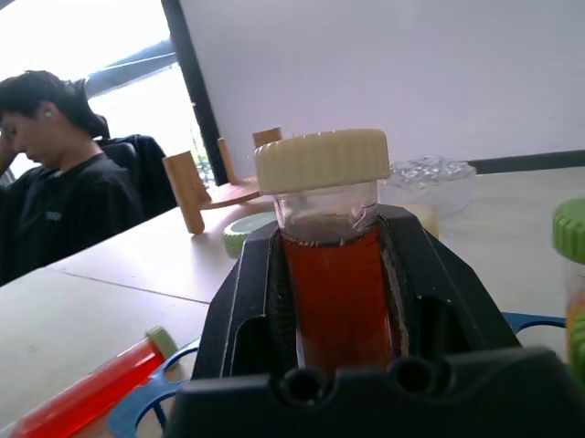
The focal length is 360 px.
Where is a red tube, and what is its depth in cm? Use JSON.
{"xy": [86, 401], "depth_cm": 24.1}
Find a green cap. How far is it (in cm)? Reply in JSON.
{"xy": [569, 214], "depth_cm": 10.9}
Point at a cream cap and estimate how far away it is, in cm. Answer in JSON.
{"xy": [345, 157], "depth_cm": 7.3}
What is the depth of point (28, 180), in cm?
103.3
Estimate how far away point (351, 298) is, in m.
0.082
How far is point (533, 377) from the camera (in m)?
0.052
